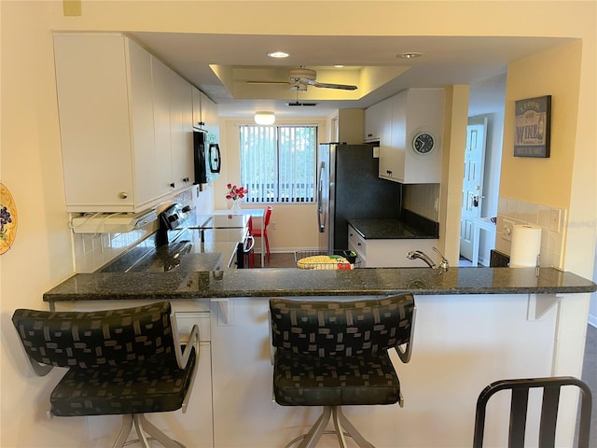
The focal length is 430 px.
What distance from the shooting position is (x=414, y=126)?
11.2ft

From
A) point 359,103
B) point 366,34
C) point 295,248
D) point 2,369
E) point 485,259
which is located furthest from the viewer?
point 295,248

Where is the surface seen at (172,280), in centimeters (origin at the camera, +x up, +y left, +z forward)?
(-25, 56, 191)

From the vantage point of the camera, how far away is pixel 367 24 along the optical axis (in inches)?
71.1

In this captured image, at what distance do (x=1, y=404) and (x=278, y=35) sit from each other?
1725 millimetres

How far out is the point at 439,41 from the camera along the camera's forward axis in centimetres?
190

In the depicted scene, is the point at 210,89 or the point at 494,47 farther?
the point at 210,89

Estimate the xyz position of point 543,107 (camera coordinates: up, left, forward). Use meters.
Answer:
(0.56, -1.18, 2.09)

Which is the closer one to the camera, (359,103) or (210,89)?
(210,89)

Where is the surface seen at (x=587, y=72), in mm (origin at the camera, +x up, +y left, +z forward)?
(659, -1256, 1879)

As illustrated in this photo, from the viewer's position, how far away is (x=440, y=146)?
3.46 metres

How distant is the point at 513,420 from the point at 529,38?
1.58 meters

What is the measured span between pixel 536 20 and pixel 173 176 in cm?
204

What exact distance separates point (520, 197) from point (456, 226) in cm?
112

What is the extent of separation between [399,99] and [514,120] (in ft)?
4.35

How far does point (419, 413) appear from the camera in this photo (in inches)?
80.7

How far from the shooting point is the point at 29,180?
162 cm

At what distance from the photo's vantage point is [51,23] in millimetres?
1714

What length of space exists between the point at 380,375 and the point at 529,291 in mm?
772

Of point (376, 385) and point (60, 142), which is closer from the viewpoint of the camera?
point (376, 385)

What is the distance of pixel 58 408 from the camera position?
4.77 feet

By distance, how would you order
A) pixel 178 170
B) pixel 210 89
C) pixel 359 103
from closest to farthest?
pixel 178 170 < pixel 210 89 < pixel 359 103

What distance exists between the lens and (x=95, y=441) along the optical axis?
2.01m
